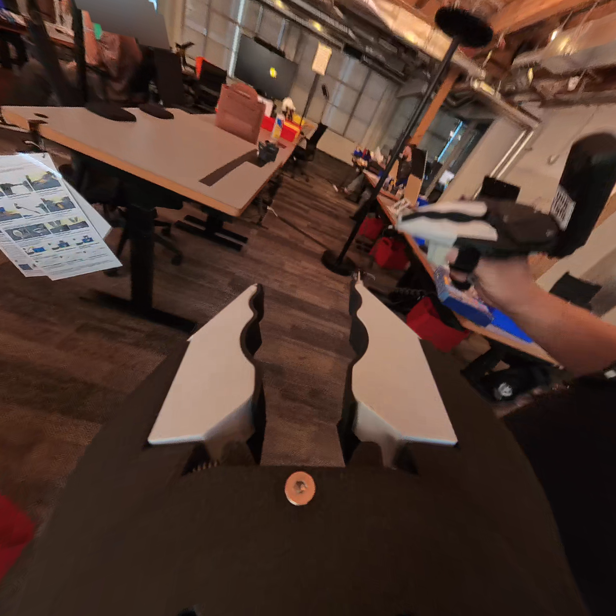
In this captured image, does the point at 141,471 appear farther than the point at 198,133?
No

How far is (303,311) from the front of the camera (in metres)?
1.96

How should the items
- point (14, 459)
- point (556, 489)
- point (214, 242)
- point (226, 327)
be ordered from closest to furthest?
point (226, 327)
point (556, 489)
point (14, 459)
point (214, 242)

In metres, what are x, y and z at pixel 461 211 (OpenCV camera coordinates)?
(0.175, -0.111, 0.295)

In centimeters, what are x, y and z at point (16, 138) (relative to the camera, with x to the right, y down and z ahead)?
(-243.7, -141.5, 216.1)

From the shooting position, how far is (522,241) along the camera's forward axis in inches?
10.19

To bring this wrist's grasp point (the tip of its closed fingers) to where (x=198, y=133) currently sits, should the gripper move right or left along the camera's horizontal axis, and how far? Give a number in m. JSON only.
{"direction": "left", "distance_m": 0.618}

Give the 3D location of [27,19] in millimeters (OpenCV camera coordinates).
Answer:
(-967, -995, 891)

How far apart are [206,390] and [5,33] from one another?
4.36 meters

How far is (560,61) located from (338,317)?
4130mm

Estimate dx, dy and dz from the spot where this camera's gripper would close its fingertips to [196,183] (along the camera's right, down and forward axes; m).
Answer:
(-0.406, -0.440, 0.789)

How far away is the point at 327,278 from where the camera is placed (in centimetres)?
247.7

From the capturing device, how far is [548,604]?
4.0 cm

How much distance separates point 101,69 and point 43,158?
218.9cm

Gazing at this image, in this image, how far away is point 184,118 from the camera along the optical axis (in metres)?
1.61

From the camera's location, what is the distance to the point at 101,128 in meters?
0.97

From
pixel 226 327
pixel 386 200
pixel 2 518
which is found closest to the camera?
pixel 226 327

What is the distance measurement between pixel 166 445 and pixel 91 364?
1374 millimetres

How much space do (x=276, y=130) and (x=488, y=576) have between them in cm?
309.9

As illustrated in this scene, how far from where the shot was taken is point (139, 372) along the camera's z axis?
1.15 m

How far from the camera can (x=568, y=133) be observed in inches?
172.35

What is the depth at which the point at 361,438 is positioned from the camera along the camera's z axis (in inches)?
2.86

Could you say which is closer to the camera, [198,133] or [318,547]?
[318,547]

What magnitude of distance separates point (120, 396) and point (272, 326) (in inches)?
34.04

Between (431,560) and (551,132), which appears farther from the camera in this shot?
(551,132)

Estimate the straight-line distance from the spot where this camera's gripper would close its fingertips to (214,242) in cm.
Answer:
222.7

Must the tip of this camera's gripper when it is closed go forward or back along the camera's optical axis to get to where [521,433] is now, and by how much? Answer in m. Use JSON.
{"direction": "forward", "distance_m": 0.148}
